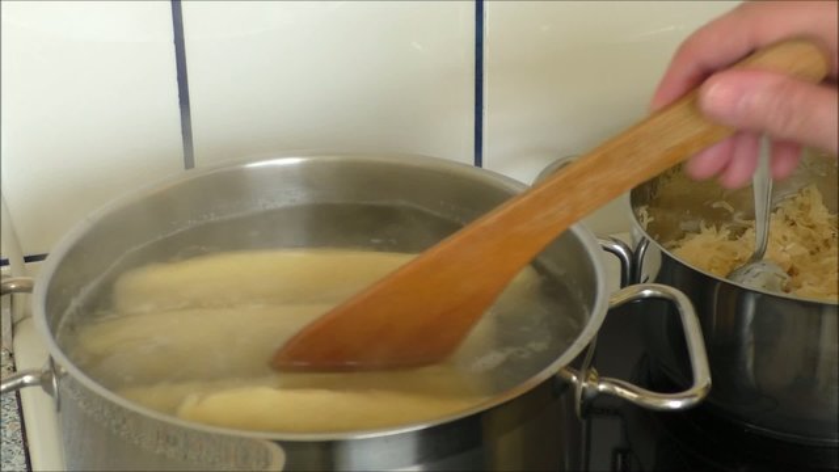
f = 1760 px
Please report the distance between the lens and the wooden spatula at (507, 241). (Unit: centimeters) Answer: 76.0 cm
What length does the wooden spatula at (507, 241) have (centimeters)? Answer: 27.0 cm
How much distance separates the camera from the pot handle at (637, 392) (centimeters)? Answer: 72.4 cm
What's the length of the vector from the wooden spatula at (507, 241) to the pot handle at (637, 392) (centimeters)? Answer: 8.8 cm
